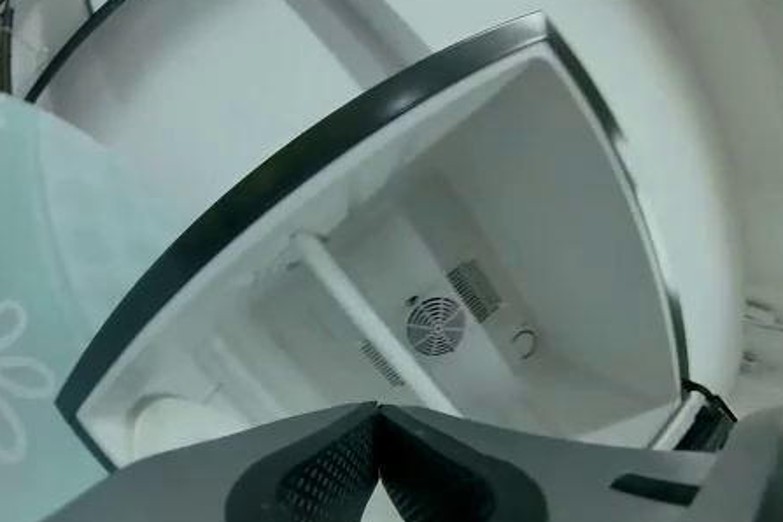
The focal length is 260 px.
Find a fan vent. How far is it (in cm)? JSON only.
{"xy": [435, 324], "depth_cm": 33.3}
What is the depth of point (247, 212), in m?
0.115
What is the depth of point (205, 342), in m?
0.267
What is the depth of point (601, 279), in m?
0.201
